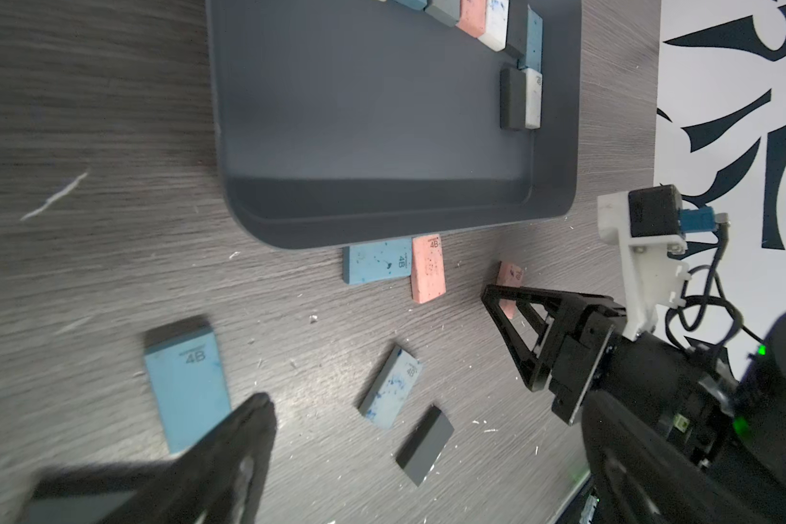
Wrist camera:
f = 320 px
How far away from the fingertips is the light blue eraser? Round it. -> Around 11 cm, I'd say.
